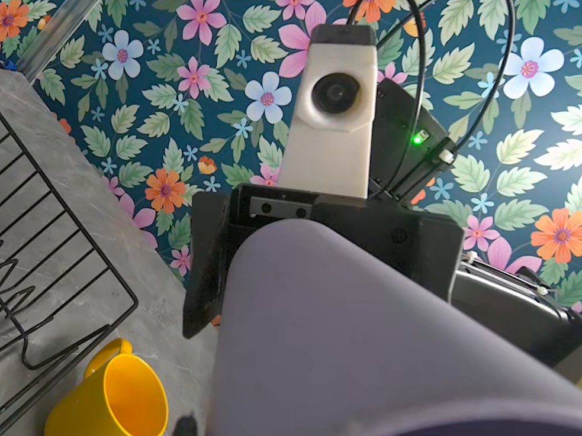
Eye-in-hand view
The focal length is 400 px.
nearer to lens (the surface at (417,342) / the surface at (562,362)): the surface at (417,342)
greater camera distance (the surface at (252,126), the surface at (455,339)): the surface at (252,126)
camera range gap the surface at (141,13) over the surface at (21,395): 40.9 centimeters
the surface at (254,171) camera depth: 78.4 centimeters
